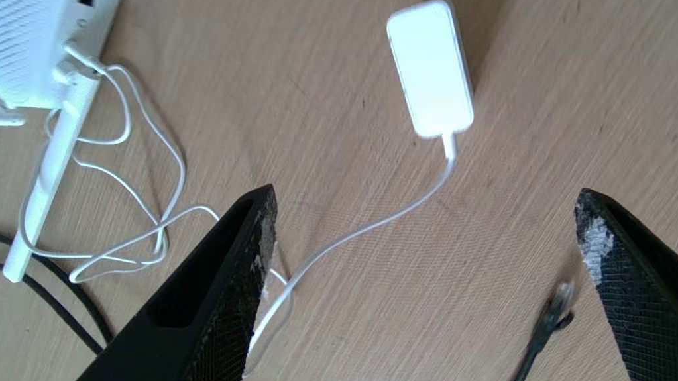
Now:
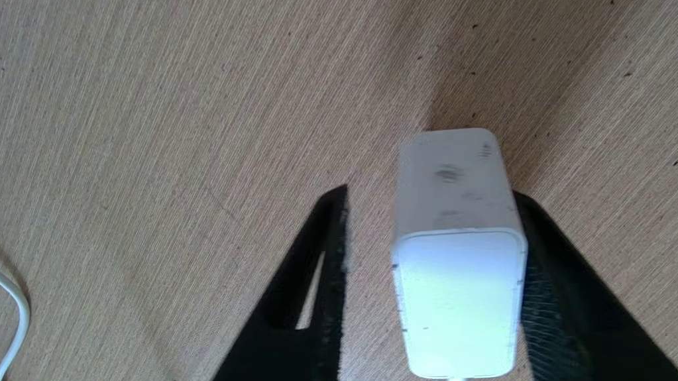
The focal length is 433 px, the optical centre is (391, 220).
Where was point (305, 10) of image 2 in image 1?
out of view
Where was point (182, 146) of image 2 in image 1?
[278, 51]
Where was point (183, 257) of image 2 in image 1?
[274, 126]
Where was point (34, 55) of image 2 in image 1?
[208, 10]
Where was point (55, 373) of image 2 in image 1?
[193, 218]
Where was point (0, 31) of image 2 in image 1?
[194, 0]
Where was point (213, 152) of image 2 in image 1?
[295, 52]
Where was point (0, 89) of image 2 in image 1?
[189, 33]
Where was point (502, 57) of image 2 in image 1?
out of view
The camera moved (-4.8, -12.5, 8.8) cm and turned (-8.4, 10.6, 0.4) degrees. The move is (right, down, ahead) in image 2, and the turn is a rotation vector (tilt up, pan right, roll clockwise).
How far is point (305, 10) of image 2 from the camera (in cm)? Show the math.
In image 1: out of view, so can't triangulate
Depth by eye ≈ 13.6 cm
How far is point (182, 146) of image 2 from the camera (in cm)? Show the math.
In image 1: (278, 51)
Lens distortion: small
With the camera's turn undone = (278, 51) rotated by (8.4, -10.6, -0.4) degrees = (173, -42)
Parallax in y = -42 - 146 = -188 px
Pixels from centre = -42 - 220 = -262 px
Depth = (focal length × move down - pixels from centre × move ahead) / parallax = (433 × (-12.5) - (-262) × 8.8) / (-188) = (-5412.5 - (-2305.6)) / (-188) = -3106.9 / (-188) = 16.5 cm
